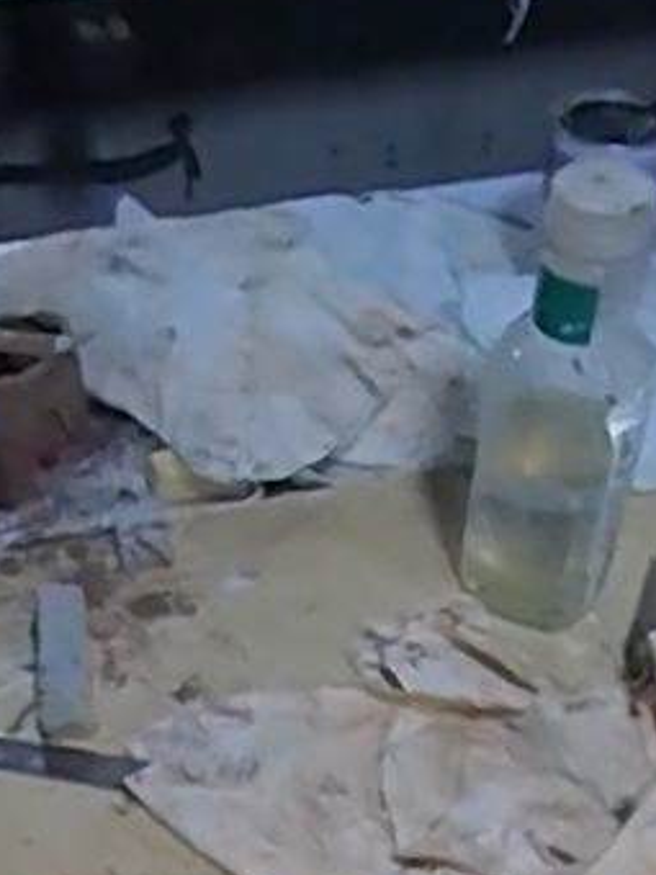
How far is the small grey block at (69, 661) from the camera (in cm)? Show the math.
Edge pixels: (59, 583), (67, 740)
Physical span ≈ 6.6 cm
Span in pixels = √((67 − 59)² + (740 − 583)²) = 157 px
Focal length ≈ 1500 px
Depth = focal length × physical span / span in pixels = 1500 × 6.6 / 157 = 63.1 cm
